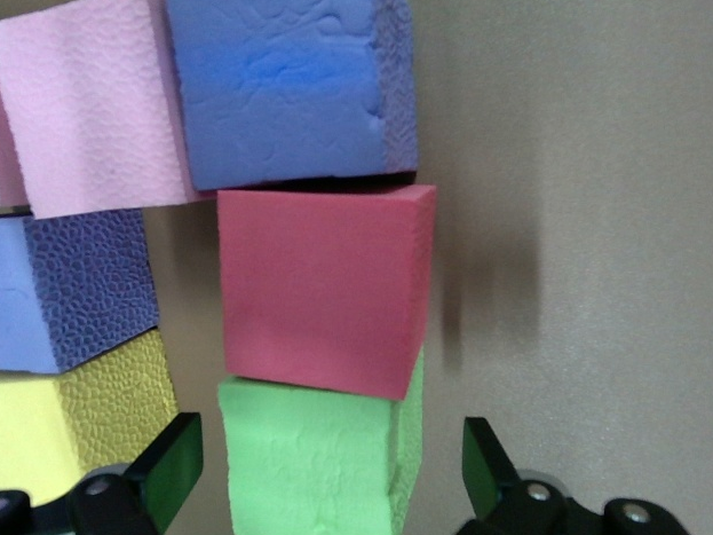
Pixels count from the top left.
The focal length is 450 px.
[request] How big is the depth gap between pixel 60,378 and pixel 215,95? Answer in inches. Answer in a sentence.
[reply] From the camera, pixel 60,378 is more distant than pixel 215,95 by 1.8 inches.
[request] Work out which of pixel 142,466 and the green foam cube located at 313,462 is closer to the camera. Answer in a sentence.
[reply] Of pixel 142,466 and the green foam cube located at 313,462, nearest the camera position is pixel 142,466.
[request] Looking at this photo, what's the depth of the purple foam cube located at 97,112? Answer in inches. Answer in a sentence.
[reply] The depth of the purple foam cube located at 97,112 is 5.2 inches.
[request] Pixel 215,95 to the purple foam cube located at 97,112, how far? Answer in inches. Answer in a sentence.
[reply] The distance of pixel 215,95 from the purple foam cube located at 97,112 is about 1.5 inches.
